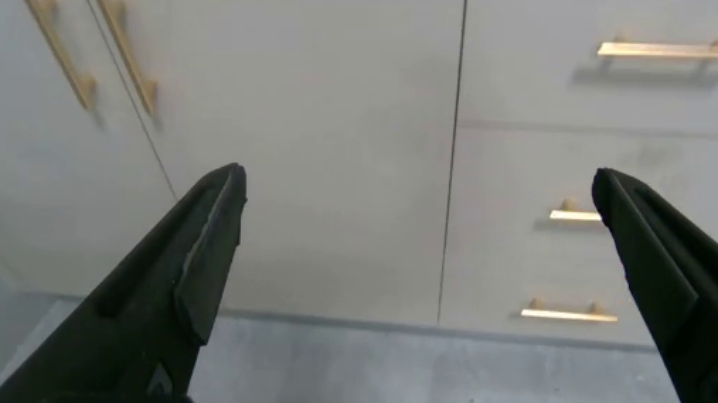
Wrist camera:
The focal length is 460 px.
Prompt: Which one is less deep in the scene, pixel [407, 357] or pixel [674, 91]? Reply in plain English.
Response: Pretty sure it's pixel [674, 91].

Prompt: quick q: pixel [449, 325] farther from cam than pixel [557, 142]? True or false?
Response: True.

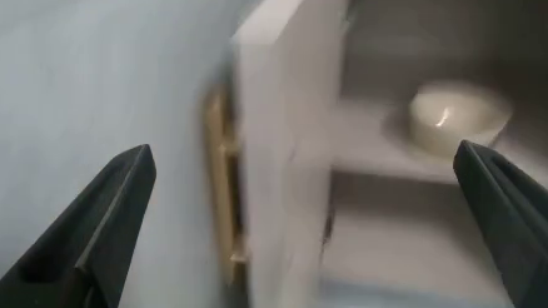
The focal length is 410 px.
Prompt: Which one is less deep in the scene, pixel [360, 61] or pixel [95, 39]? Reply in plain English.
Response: Pretty sure it's pixel [95, 39].

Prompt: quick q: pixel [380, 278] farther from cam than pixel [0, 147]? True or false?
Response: True.

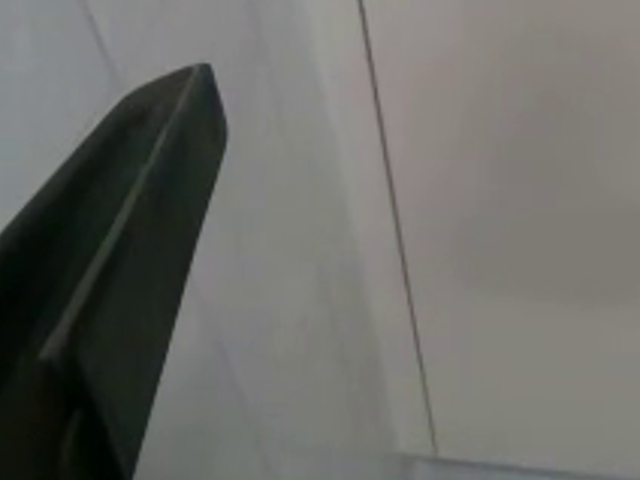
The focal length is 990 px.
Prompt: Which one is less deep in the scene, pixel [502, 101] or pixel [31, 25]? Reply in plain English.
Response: Pretty sure it's pixel [31, 25].

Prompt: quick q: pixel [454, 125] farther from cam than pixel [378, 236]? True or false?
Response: False.

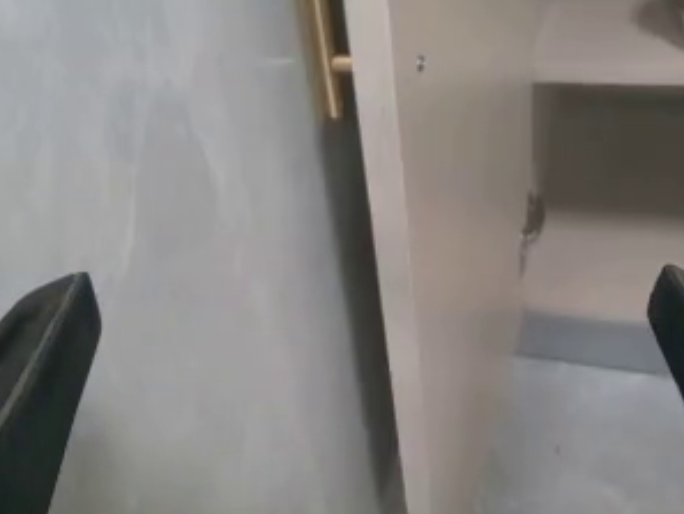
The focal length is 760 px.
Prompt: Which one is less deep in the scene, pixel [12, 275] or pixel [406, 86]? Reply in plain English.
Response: Pretty sure it's pixel [12, 275].

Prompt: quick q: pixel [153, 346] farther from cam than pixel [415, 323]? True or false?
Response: False.

